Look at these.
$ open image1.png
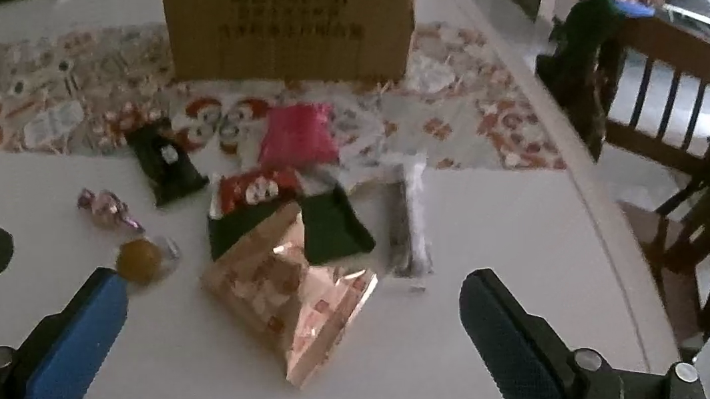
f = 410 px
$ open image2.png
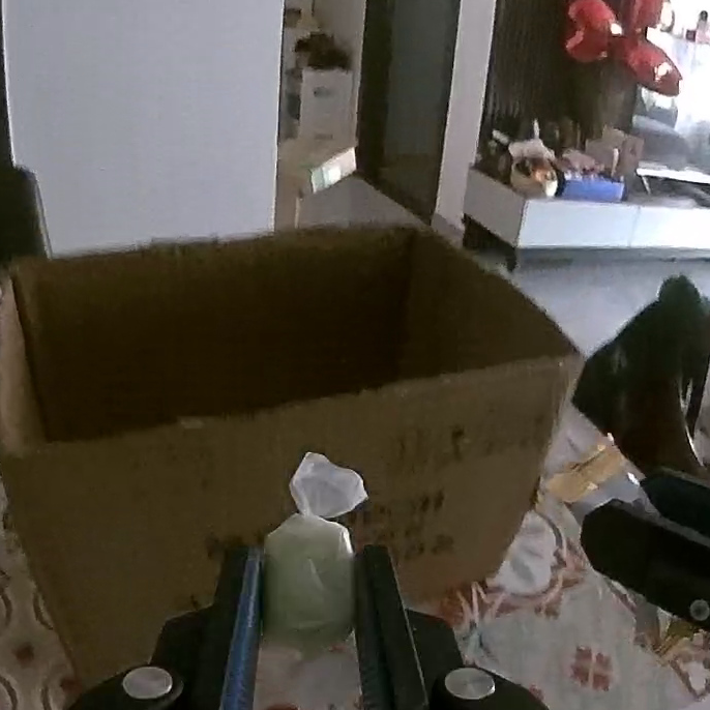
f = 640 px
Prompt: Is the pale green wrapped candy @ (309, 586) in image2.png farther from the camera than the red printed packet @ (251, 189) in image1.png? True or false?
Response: False.

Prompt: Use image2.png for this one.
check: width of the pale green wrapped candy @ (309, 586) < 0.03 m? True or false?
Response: True.

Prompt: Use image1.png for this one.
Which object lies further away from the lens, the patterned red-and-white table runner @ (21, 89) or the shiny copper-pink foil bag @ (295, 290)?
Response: The patterned red-and-white table runner.

